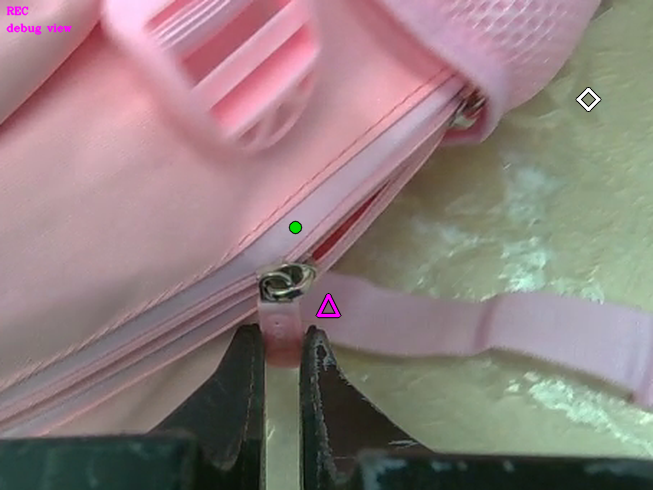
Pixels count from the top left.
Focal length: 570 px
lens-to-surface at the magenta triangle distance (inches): 8
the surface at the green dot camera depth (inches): 5
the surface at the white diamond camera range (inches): 8
